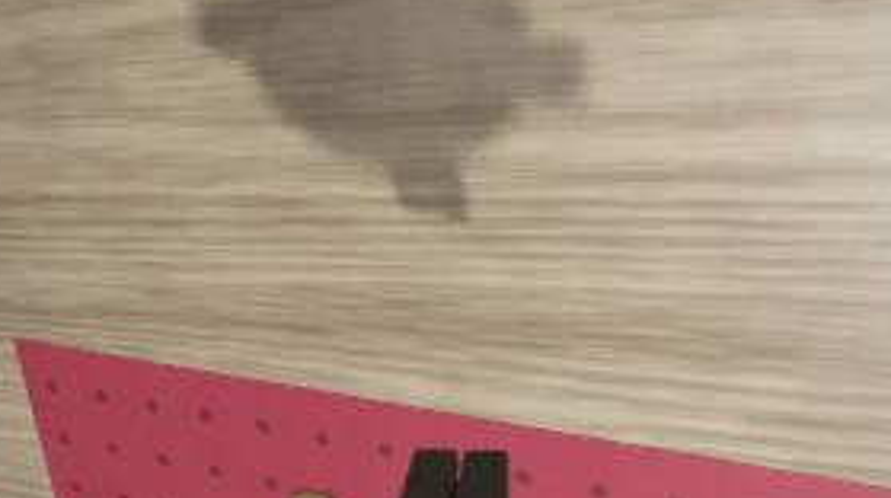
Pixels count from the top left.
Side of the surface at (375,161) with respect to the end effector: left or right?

Left, as far as I can tell.

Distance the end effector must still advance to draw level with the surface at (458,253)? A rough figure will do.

9 cm.

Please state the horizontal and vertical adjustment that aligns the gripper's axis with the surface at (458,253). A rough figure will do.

1 cm to the left and 3 cm up, then it's aligned.

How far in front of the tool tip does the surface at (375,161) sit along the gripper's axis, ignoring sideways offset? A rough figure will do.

Roughly 9 cm.

